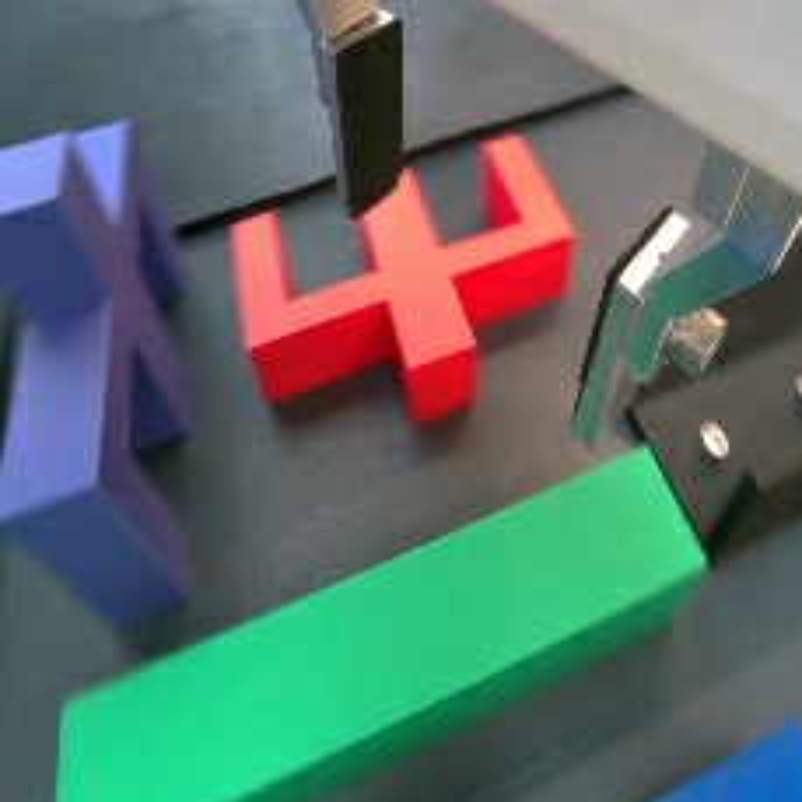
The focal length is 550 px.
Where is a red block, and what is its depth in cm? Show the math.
Position in the image: (418, 302)
Edges: (247, 349), (570, 245)
Apparent size = √((570 - 247)² + (349 - 245)²) = 339 px
Physical size ≈ 15.2 cm
Distance from the camera = focal length · physical size / apparent size = 550 · 15.2 / 339 = 24.7 cm
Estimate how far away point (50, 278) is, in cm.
18.6
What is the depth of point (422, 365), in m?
0.226
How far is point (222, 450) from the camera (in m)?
0.246
